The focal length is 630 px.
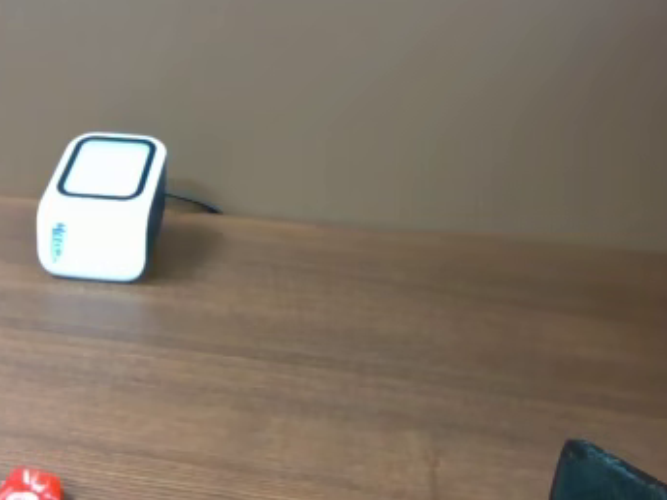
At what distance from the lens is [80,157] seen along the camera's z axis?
51.7 cm

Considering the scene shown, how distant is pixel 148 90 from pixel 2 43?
14.6 centimetres

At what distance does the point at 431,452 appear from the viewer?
1.210 ft

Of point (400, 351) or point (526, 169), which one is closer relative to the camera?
point (400, 351)

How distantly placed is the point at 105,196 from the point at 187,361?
160 mm

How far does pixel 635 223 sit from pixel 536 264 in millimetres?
117

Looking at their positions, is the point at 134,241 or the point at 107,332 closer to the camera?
the point at 107,332

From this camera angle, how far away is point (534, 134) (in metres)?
0.604

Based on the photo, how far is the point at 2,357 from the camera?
39.1cm

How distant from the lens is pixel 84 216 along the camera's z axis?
1.535 feet

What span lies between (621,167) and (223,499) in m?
0.484

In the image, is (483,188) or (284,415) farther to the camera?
(483,188)

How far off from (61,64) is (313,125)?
0.247m

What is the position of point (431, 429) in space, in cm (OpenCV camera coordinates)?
(5.6, 10.6, 38.6)

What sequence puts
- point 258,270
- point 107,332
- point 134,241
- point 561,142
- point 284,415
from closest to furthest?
1. point 284,415
2. point 107,332
3. point 134,241
4. point 258,270
5. point 561,142

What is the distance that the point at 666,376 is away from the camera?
46.6cm

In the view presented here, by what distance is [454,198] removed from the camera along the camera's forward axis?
632 mm

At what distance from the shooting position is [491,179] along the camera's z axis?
2.044ft

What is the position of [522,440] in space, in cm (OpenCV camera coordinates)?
(10.9, 11.2, 38.8)

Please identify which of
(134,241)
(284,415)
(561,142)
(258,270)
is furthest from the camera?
(561,142)

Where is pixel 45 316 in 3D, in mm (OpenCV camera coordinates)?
(-212, 49, 440)

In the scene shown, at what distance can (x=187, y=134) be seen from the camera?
0.600 m

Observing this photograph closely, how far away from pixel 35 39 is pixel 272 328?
1.181 feet
